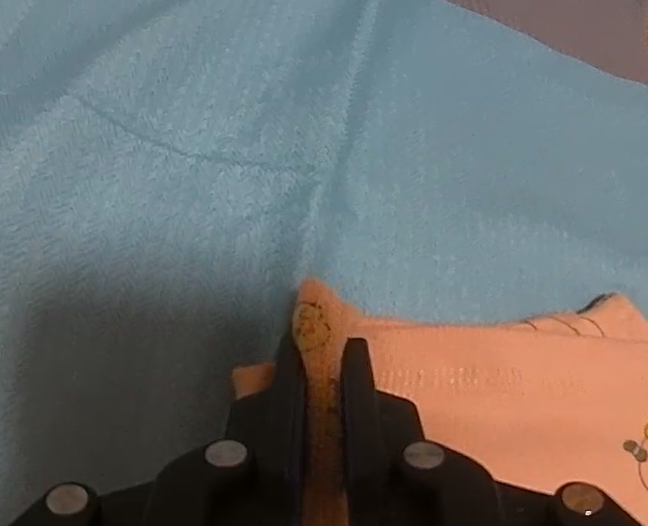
(1) Where in the image can you see the peach garment?
Solution: (618, 399)
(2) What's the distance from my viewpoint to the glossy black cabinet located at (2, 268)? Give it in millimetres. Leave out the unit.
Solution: not in the image
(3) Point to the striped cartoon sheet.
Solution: no striped cartoon sheet in view
(4) How far is point (384, 419) located from point (239, 255)? Give it in millimetres. Leave out the unit.
Solution: 63
